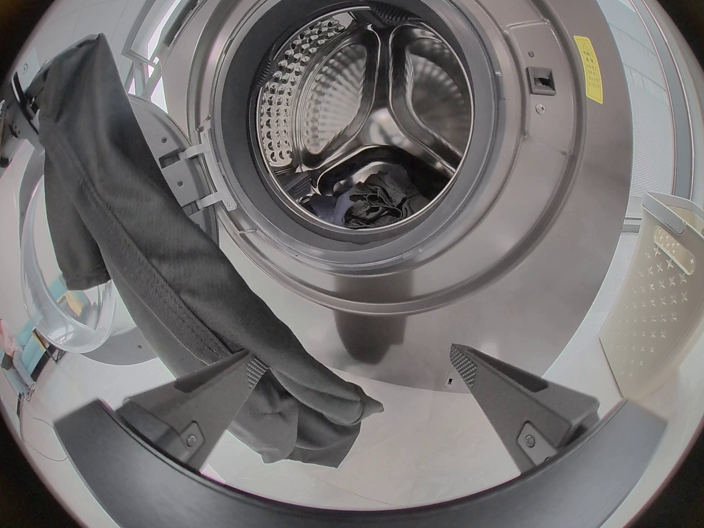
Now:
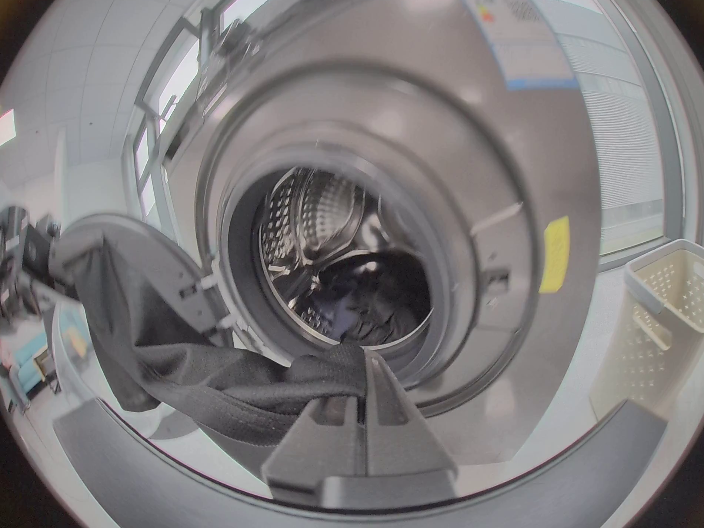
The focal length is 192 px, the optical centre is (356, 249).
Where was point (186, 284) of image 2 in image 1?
[169, 149]
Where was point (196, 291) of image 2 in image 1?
[179, 160]
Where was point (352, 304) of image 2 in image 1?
[357, 192]
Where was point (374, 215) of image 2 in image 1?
[384, 111]
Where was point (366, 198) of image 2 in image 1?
[376, 89]
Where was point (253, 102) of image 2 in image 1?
out of view
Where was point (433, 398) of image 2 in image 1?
[467, 270]
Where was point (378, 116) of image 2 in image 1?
out of view
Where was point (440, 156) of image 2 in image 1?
out of view
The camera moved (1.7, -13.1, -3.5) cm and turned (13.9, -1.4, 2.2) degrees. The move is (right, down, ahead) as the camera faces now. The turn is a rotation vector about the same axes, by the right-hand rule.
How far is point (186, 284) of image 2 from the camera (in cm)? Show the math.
Same point in image 1: (169, 149)
Lens distortion: too large to triangulate
Depth ~ 24.1 cm
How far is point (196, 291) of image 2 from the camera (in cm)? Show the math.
Same point in image 1: (179, 160)
Lens distortion: too large to triangulate
Depth ~ 25.0 cm
